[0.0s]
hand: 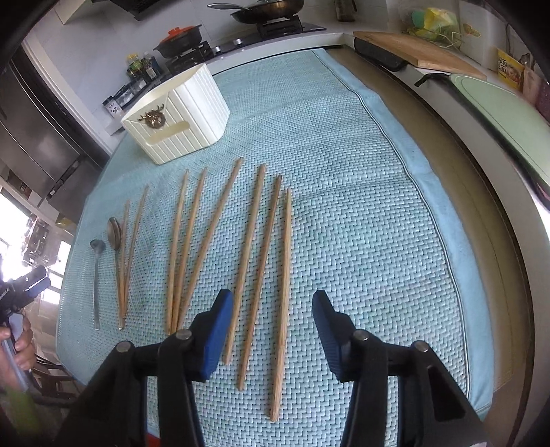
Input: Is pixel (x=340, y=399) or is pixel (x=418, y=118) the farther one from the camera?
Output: Pixel (x=418, y=118) is further.
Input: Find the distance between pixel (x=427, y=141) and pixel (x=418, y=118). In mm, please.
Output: Roughly 61 mm.
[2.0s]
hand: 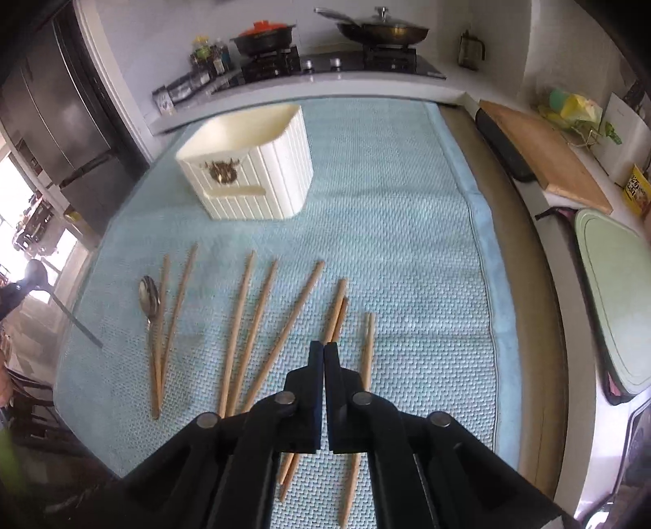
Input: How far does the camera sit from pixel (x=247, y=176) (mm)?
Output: Estimated at 275 mm.
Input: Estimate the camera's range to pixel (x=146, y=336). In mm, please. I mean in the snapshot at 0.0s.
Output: It's about 203 mm away.
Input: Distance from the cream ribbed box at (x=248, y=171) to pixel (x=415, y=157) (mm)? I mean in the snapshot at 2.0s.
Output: The distance is about 297 mm.
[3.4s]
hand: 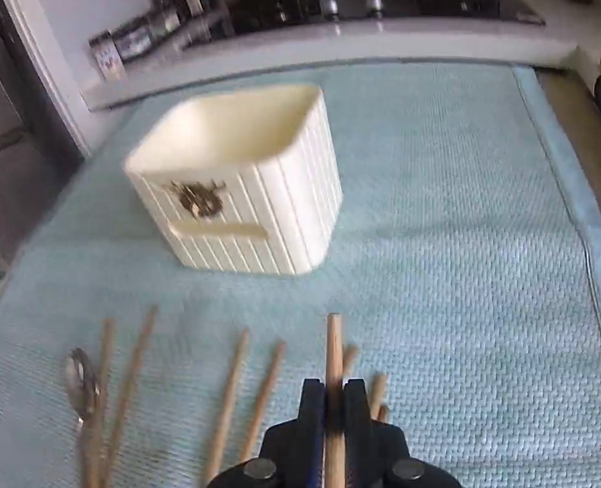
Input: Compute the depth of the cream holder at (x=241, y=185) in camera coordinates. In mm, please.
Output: It's about 294 mm away.
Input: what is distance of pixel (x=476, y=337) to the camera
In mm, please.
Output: Around 284 mm.
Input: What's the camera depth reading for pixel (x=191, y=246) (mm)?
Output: I'd estimate 373 mm.
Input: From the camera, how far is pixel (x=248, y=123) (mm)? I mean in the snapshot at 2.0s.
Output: Around 316 mm.
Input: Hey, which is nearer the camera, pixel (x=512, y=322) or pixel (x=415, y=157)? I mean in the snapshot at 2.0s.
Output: Should be pixel (x=512, y=322).
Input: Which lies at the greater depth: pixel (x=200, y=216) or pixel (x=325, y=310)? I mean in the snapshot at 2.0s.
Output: Pixel (x=200, y=216) lies farther out.
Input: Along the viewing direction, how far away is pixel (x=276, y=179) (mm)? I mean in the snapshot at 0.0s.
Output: It's roughly 252 mm from the lens.
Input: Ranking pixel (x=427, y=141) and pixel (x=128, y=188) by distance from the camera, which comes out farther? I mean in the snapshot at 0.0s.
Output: Looks like pixel (x=128, y=188).
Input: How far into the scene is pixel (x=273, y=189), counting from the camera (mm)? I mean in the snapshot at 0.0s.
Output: Pixel (x=273, y=189) sits about 245 mm away.
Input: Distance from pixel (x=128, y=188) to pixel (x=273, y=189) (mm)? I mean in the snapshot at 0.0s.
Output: Somewhere around 342 mm.
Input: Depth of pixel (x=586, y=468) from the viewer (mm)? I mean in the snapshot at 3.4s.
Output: It's roughly 189 mm from the lens.
